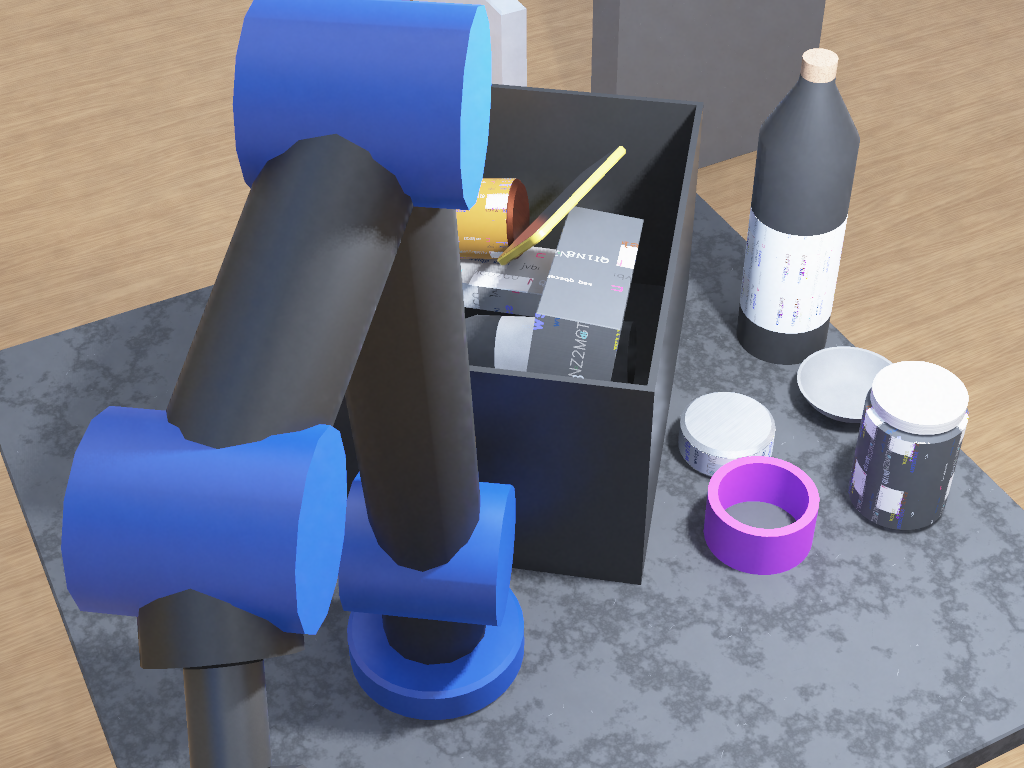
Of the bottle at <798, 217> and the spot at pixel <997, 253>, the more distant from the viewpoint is the spot at pixel <997, 253>.
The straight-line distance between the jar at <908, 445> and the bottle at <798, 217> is 0.24 m.
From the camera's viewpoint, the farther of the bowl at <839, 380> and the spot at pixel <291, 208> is the bowl at <839, 380>.
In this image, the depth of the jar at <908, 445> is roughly 1.24 m.
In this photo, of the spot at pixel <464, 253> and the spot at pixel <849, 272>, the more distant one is the spot at pixel <849, 272>.
